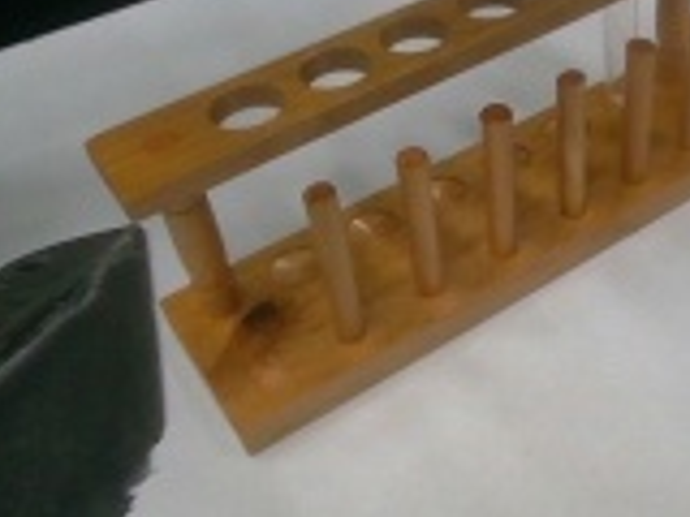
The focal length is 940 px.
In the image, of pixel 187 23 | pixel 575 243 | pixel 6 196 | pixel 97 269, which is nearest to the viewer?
pixel 97 269

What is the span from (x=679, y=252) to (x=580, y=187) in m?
0.046

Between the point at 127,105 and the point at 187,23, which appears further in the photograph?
the point at 187,23

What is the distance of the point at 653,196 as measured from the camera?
0.329 metres

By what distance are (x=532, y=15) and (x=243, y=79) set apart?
94mm

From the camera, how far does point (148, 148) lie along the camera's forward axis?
0.277 metres

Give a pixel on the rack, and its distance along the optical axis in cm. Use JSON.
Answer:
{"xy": [459, 152], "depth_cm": 36.2}

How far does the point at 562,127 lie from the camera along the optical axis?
30.1 centimetres

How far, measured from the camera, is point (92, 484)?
0.273 feet

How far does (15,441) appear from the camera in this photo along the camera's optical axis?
72mm

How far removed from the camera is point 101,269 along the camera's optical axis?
85 millimetres

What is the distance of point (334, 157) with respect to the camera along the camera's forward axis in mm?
401

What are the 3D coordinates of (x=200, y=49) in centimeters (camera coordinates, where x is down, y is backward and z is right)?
(-10.5, -48.4, -7.0)

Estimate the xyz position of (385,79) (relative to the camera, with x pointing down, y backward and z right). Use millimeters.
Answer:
(-54, -283, 13)

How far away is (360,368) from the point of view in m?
0.299

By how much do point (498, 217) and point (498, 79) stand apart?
0.136 meters

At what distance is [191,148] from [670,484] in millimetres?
167

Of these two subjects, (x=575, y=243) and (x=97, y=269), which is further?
(x=575, y=243)
